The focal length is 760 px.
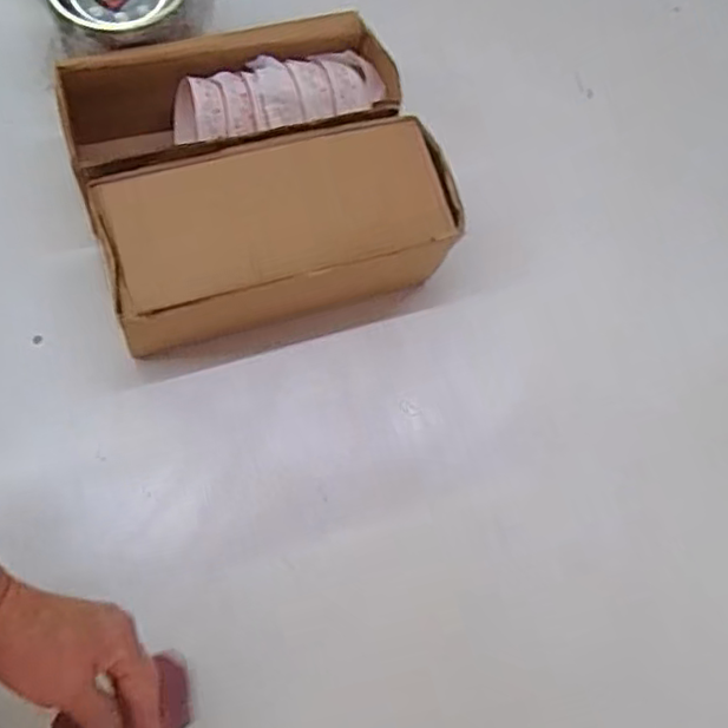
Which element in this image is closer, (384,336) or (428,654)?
(428,654)

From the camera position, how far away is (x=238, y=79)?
0.760 metres

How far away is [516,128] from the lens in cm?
105.5

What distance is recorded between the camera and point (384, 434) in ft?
2.623

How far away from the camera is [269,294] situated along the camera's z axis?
0.714 metres

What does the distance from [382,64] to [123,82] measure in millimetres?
276

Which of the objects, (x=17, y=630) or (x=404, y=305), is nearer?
(x=17, y=630)

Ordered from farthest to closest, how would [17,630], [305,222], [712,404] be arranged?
1. [712,404]
2. [305,222]
3. [17,630]

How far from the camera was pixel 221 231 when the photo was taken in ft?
2.238

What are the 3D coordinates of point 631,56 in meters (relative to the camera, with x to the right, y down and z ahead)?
(0.359, -0.421, 1.046)

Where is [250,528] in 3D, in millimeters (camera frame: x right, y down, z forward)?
(-113, 156, 753)

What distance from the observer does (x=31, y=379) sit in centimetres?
75.9

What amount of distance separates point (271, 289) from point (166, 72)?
0.272 m

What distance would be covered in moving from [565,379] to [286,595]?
1.190 ft

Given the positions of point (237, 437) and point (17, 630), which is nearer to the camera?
point (17, 630)

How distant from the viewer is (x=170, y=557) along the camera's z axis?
29.08 inches

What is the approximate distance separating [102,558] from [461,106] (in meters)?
0.779

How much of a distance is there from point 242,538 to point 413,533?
0.540ft

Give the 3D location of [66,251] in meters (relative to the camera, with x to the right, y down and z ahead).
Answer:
(-0.334, -0.125, 0.812)

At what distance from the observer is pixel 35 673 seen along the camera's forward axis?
1.396ft

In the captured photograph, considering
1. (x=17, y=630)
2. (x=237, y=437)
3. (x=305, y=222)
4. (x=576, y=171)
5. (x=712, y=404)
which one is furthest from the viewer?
(x=576, y=171)

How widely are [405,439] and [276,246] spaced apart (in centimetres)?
24.5

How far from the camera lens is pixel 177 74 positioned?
762mm
